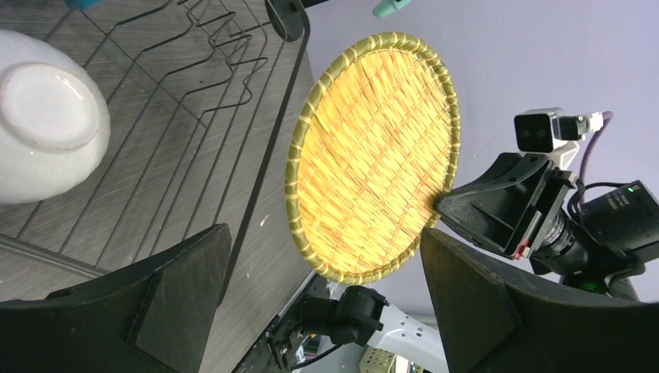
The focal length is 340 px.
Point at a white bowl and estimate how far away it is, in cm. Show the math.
Position in the image: (54, 109)
Endpoints: (55, 48), (55, 195)
Size in the image = 195 - 48 = 147 px
Actual size ≈ 9.8 cm
Distance = focal length × actual size / size in the image = 340 × 9.8 / 147 = 22.7 cm
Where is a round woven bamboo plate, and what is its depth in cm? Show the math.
Position in the image: (371, 166)
Endpoints: (326, 277), (419, 40)
Size in the image = √((419 - 326)² + (277 - 40)²) = 255 px
Actual size ≈ 16.8 cm
Distance = focal length × actual size / size in the image = 340 × 16.8 / 255 = 22.4 cm
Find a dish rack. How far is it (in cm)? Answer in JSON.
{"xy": [179, 57], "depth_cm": 40.8}
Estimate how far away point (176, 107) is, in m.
0.399
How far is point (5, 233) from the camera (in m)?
0.252
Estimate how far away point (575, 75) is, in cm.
58.2
